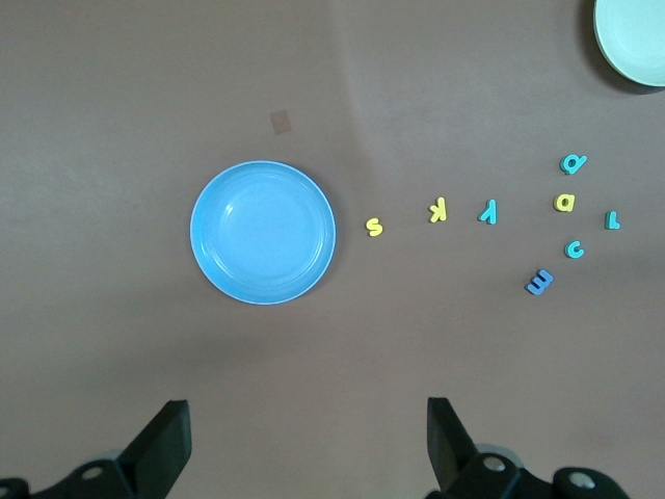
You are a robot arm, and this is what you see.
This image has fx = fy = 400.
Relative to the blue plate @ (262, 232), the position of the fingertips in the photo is lower.
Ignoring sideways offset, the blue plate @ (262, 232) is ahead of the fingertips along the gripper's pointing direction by 41.2 cm.
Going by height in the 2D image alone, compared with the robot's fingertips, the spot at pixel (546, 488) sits lower.
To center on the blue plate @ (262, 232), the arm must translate left.
